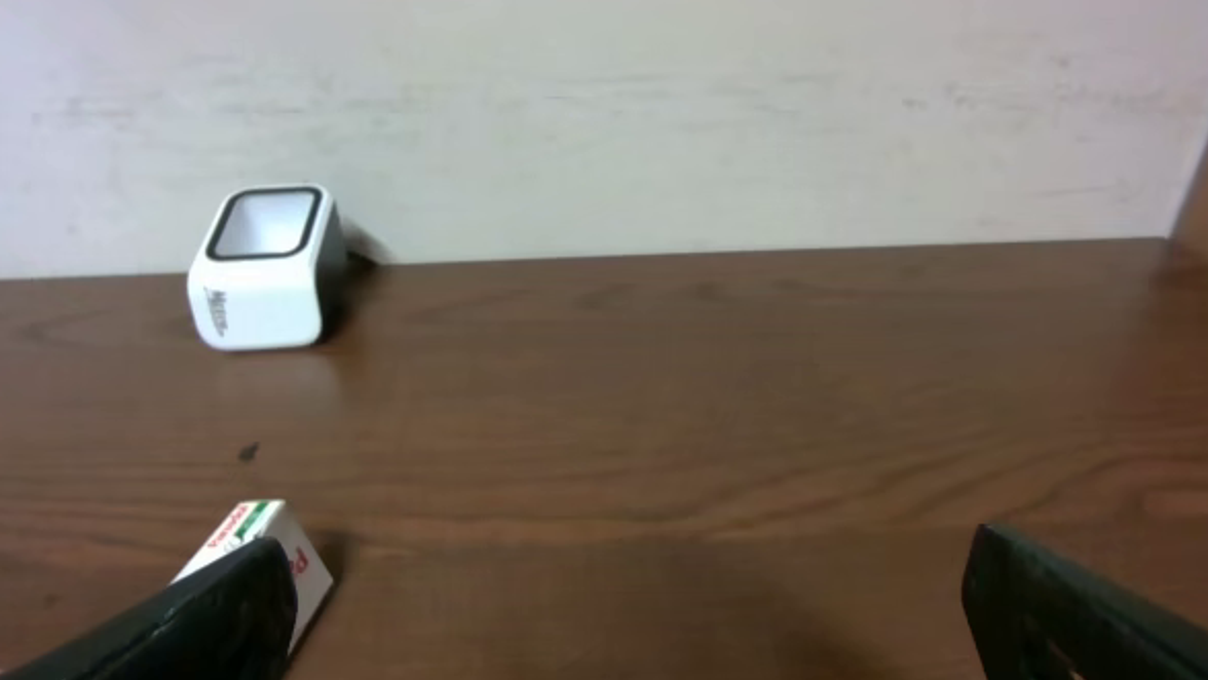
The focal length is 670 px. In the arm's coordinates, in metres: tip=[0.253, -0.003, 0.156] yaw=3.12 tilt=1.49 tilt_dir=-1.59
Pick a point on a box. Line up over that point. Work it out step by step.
Box: pixel (259, 516)
Spot straight below the gripper: below the picture
Error right in the picture ≈ -0.148 m
Error up in the picture ≈ 0.133 m
Picture right, in the arm's axes = (cos(yaw), sin(yaw)) = (cos(3.12), sin(3.12)) = (-1.000, 0.022)
Picture up, in the arm's axes = (-sin(yaw), cos(yaw)) = (-0.022, -1.000)
Move = error right * picture right + error up * picture up = -0.148 * (-1.000, 0.022) + 0.133 * (-0.022, -1.000) = (0.145, -0.136) m
Goal = tip + move = (0.253, -0.003) + (0.145, -0.136) = (0.398, -0.139) m
Distance to move = sqrt(0.145^2 + (-0.136)^2) = 0.199 m
Lined up to begin with (within 0.02 m)? 0.199 >= 0.02, so no
